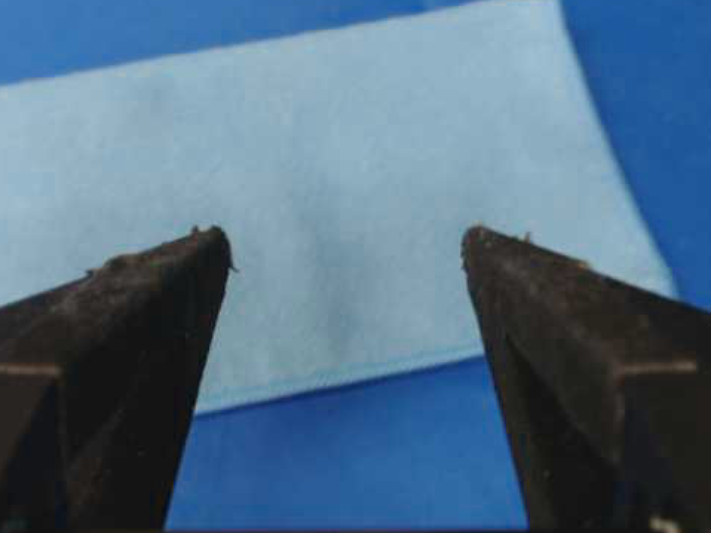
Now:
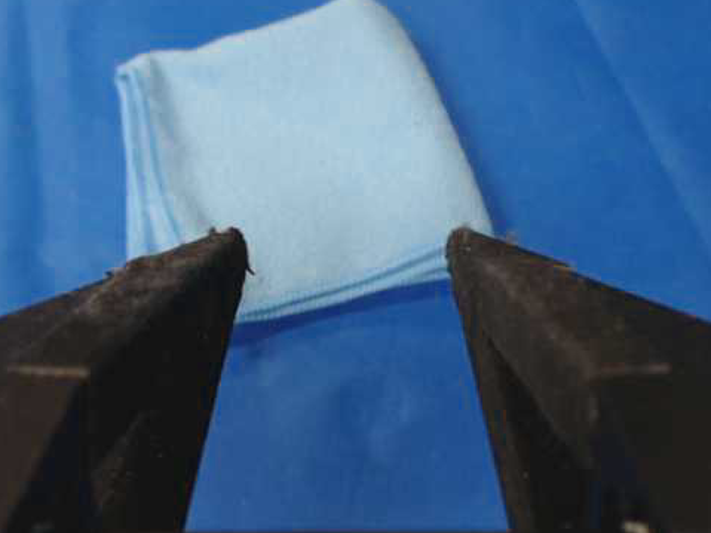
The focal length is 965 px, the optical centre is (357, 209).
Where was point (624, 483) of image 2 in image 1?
on the gripper
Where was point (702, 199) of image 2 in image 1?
hidden
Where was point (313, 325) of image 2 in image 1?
hidden
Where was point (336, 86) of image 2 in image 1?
[131, 171]
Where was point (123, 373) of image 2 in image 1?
on the gripper
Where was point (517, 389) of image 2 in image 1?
on the gripper
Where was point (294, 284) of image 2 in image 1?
hidden
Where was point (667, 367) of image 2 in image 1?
on the gripper
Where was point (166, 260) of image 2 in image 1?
on the gripper
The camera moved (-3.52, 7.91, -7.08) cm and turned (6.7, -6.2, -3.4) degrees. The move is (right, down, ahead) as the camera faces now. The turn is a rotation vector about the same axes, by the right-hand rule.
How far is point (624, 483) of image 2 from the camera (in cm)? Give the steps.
Same point in image 1: it moves with the camera, so can't triangulate
Depth by eye: about 8.2 cm
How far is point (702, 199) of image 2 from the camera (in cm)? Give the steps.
Same point in image 1: hidden, so can't triangulate
Depth by eye: about 40.7 cm
